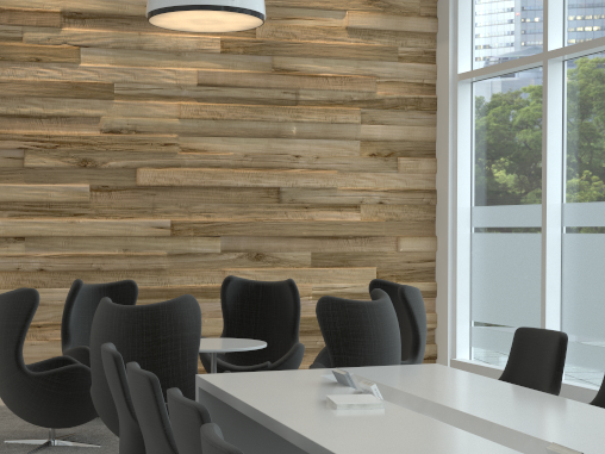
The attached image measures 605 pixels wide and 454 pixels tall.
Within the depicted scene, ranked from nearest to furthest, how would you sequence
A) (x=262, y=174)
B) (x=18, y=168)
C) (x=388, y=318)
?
(x=388, y=318) → (x=18, y=168) → (x=262, y=174)

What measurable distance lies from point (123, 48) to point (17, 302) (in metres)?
4.05

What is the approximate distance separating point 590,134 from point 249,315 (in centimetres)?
345

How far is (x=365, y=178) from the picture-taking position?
11281 millimetres

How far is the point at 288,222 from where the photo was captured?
36.1 ft

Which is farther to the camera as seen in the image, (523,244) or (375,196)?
(375,196)

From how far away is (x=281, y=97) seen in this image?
1102 centimetres

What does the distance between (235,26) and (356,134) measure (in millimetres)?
3413

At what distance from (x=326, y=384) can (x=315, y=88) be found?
19.6 ft

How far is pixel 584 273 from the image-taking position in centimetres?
956

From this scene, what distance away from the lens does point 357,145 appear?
11.3 meters

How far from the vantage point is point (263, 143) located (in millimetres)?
10959

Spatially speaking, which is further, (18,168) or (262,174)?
(262,174)

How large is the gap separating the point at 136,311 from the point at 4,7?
499 cm

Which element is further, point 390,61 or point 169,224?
point 390,61

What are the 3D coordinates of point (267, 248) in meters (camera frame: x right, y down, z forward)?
(-0.37, 0.23, 10.97)

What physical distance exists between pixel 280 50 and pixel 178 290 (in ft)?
8.80

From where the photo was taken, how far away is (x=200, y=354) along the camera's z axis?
8.82 metres

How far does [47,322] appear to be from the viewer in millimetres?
10323

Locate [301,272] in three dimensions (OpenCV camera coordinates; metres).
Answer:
(-0.01, 0.48, 11.04)

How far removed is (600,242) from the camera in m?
9.35

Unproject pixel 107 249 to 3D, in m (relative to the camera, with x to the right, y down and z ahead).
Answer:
(-1.94, 0.23, 10.49)

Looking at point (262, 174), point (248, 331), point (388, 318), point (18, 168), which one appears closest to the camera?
point (388, 318)
